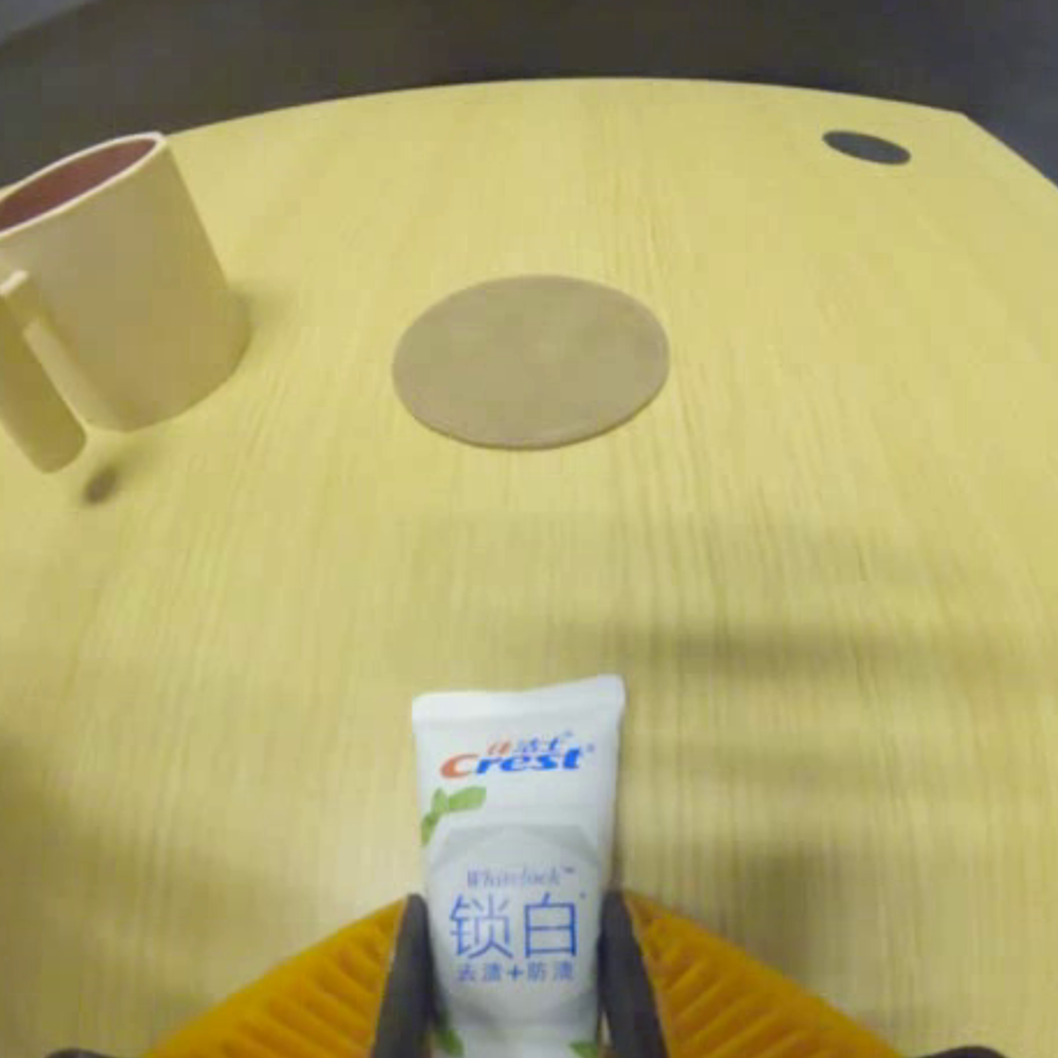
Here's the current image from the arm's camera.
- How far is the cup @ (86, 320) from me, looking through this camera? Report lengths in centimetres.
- Roughly 19.1 cm from the viewpoint.
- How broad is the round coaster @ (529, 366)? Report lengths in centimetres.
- roughly 9.1 cm
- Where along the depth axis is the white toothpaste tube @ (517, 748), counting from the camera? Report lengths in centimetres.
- It's 15.4 cm away.
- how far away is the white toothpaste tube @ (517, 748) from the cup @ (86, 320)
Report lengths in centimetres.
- Looks like 19.4 cm.
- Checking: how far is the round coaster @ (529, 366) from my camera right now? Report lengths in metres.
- Estimated at 0.234 m.
